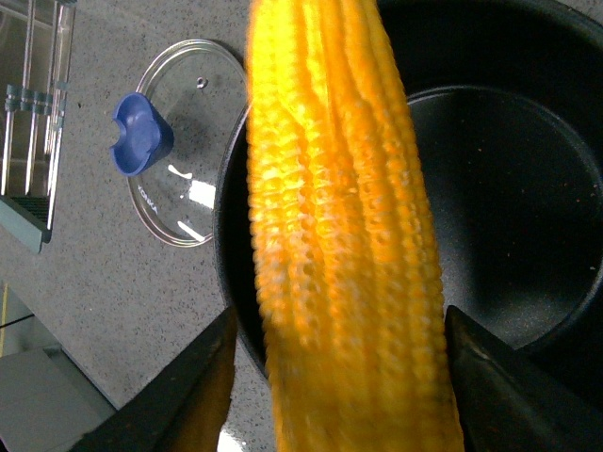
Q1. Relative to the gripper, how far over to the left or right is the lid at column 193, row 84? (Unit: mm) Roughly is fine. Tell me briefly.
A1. 98 millimetres left, approximately.

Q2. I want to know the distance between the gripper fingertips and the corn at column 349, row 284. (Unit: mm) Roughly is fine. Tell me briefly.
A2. About 19 millimetres.

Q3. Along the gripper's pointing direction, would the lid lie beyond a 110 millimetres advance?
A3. yep

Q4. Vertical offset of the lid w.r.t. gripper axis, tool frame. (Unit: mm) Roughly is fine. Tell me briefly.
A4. Around 20 millimetres up, I think.

